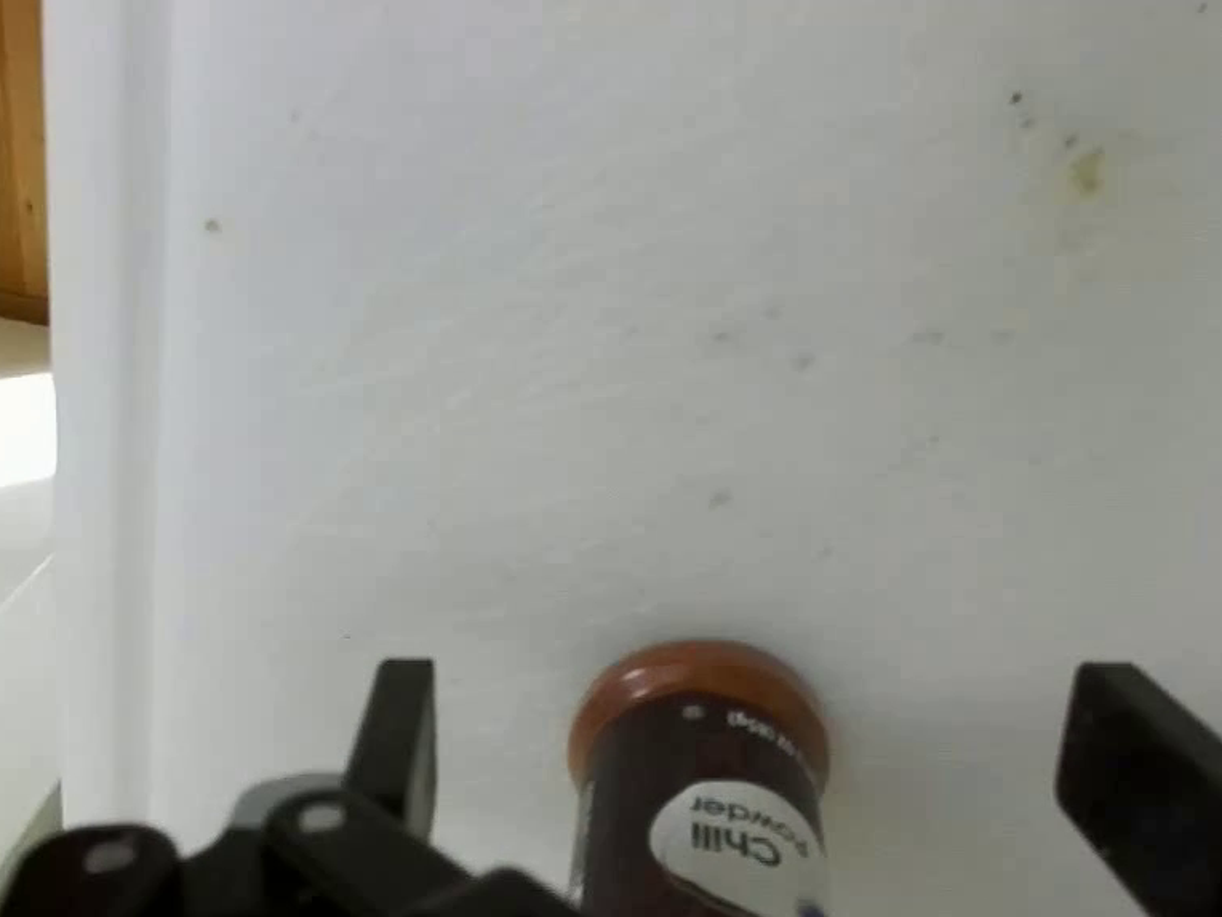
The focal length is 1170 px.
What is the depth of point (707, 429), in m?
0.201
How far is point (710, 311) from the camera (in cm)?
19.0
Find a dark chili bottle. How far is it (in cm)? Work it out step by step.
Location: (698, 746)
Edge pixels: (581, 807), (817, 800)
Size in the image = √((817 - 581)² + (807 - 800)²) = 236 px
Actual size ≈ 4.0 cm
Depth = focal length × actual size / size in the image = 1170 × 4.0 / 236 = 19.8 cm
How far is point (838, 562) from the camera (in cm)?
21.2
